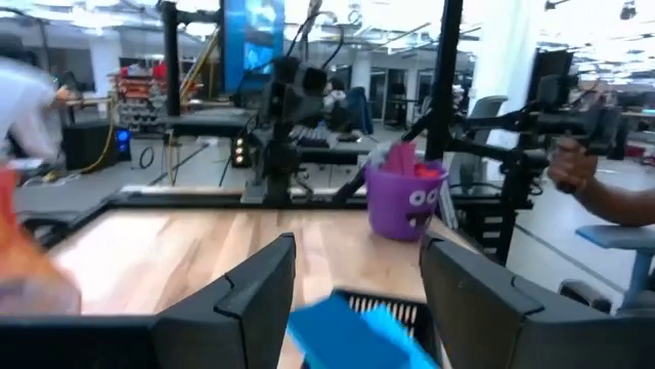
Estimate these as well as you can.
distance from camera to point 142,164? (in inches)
Maybe 180.0 in.
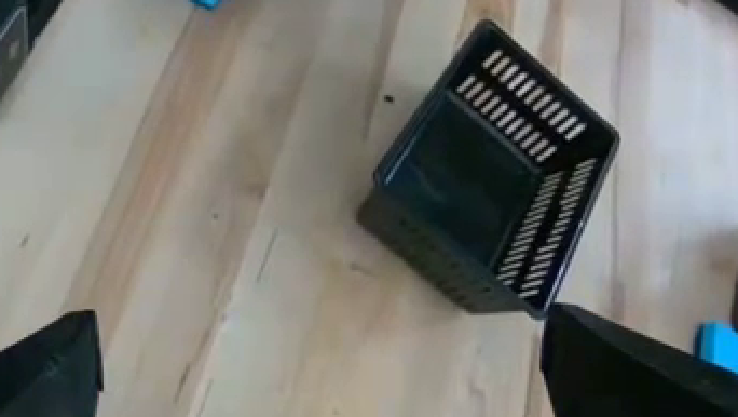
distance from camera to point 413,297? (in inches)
Maybe 15.6 in.
